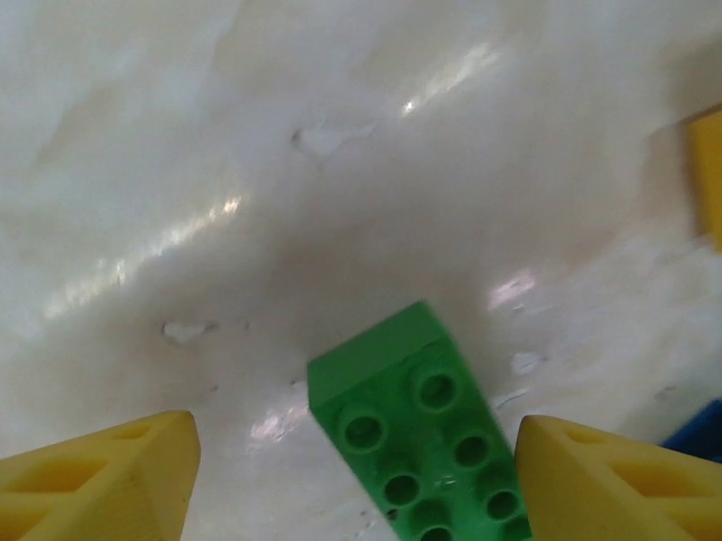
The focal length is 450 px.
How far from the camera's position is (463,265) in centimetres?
10.2

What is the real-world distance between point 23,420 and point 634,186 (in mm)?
150

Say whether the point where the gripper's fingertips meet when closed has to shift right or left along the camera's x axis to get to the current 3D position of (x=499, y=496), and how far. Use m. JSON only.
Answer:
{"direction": "right", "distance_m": 0.032}

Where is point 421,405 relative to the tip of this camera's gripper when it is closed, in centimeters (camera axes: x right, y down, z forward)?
(1.2, -1.0, -1.0)

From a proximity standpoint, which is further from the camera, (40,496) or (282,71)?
(282,71)

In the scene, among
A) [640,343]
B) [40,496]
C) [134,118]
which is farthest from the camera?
[640,343]

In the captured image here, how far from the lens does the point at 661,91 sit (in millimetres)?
97

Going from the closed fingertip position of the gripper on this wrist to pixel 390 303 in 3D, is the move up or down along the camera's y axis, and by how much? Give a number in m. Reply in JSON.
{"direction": "up", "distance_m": 0.027}

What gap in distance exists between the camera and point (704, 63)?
0.096 metres

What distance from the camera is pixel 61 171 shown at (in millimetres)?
87

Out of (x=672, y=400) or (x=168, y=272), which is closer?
(x=168, y=272)

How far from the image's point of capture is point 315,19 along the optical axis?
8.5 cm

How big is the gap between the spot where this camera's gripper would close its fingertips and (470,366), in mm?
34

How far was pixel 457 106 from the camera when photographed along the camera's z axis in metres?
0.093

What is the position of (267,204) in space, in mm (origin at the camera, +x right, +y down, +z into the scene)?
(-18, -15, 94)

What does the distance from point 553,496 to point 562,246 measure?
0.179 feet

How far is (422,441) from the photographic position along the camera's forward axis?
0.294 ft

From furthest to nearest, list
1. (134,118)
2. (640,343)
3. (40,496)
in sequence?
(640,343)
(134,118)
(40,496)

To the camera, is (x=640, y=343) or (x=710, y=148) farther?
(x=640, y=343)

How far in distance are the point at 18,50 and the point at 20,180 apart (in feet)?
0.078

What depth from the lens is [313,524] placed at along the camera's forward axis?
0.117 metres

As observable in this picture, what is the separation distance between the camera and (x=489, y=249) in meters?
0.102

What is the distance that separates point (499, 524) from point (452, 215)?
0.071 m

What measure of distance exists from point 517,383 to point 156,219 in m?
0.094

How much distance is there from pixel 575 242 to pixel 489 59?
4.6 cm

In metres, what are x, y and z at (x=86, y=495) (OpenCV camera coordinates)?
(-0.037, 0.030, 0.060)

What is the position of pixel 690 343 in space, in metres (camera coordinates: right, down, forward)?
(0.089, 0.018, 0.115)
